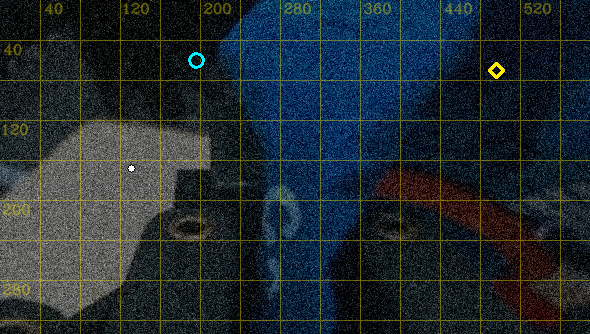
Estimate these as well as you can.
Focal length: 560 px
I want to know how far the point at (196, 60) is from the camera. Approximately 168.5 centimeters.
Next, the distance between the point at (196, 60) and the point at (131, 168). About 118.4 centimeters, straight-line.
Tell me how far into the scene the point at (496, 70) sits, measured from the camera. Its depth is about 9.9 centimeters.
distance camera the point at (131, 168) It's roughly 55.7 centimeters from the lens.
